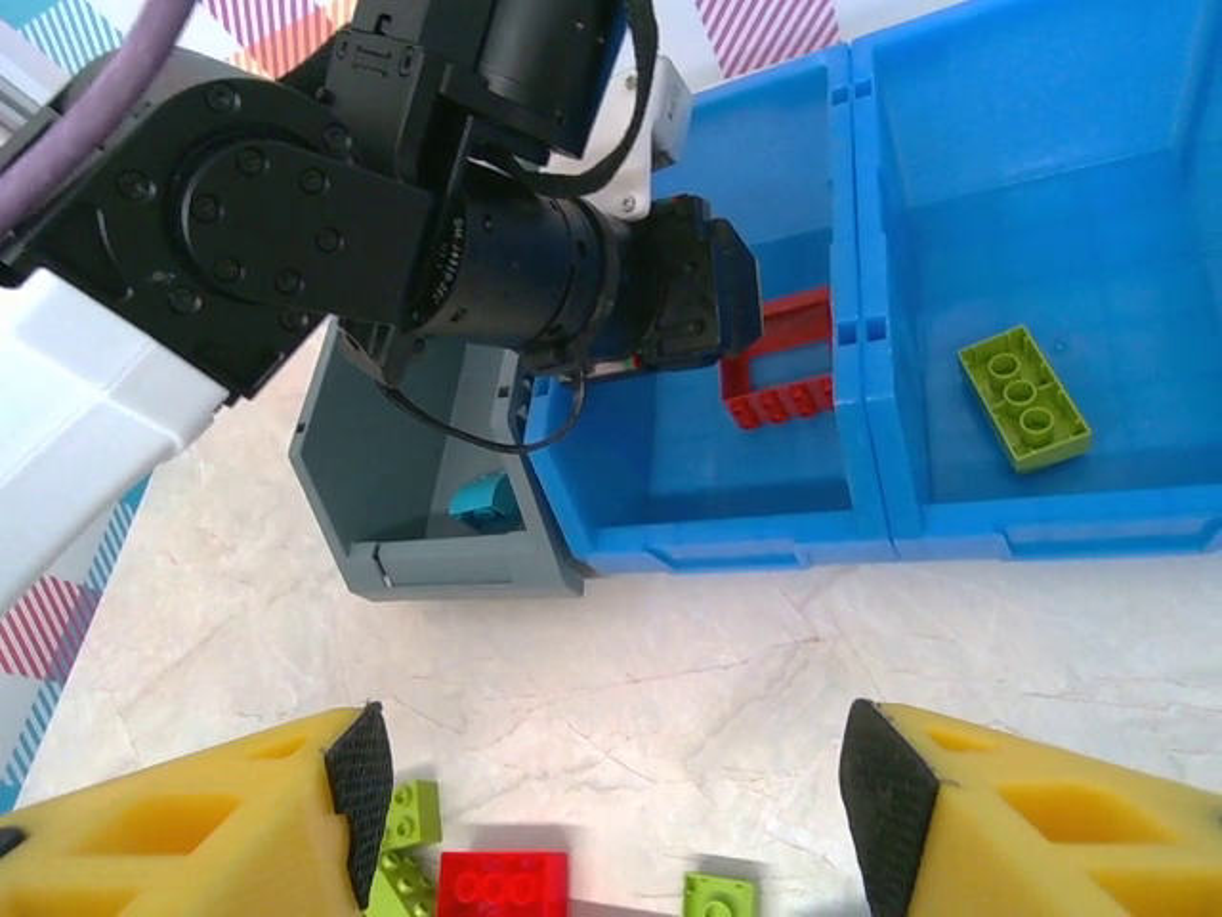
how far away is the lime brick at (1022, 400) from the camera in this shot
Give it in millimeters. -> Approx. 346 mm.
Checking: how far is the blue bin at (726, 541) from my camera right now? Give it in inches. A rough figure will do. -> Approx. 13 in.
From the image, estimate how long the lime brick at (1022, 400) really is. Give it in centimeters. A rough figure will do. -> Approx. 7 cm.
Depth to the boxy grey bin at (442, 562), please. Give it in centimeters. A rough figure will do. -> Approx. 42 cm.
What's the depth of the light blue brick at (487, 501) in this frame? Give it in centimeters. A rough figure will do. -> Approx. 45 cm.
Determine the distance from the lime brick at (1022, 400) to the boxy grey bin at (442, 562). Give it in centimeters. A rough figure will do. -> Approx. 30 cm.
